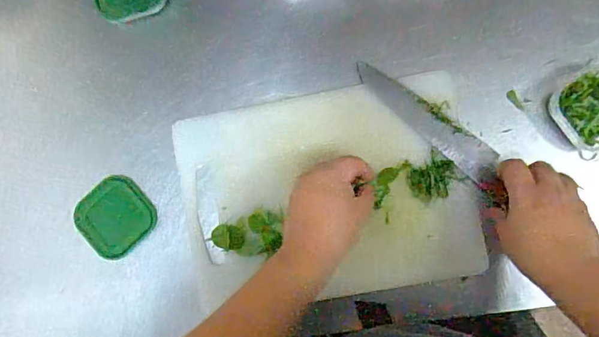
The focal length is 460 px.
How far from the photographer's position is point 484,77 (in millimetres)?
548

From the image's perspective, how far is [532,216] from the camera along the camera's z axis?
1.520ft

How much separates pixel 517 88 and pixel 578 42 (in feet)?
0.287

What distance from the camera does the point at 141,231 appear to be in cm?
57.3

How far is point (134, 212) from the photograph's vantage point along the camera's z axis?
571mm

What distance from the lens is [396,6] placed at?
0.569 meters

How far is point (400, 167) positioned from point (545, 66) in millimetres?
207

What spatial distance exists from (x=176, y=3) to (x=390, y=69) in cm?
28.1

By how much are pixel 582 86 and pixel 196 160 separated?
17.69 inches

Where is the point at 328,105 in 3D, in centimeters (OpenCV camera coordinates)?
(3.6, -7.8, 57.4)

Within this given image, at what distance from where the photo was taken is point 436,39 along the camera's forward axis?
560mm

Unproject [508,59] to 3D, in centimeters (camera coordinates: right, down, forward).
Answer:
(24.8, -12.9, 54.6)

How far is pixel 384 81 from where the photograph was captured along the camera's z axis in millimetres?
567

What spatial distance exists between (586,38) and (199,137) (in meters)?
0.473

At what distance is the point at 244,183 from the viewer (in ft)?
1.869

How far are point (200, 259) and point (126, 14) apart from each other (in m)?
0.316

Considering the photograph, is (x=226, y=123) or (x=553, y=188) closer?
(x=553, y=188)

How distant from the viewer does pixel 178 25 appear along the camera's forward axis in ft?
1.914

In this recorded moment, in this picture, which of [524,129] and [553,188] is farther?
[524,129]

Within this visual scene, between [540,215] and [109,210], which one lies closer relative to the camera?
[540,215]

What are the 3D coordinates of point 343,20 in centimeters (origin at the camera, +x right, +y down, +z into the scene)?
(5.5, -18.7, 58.2)
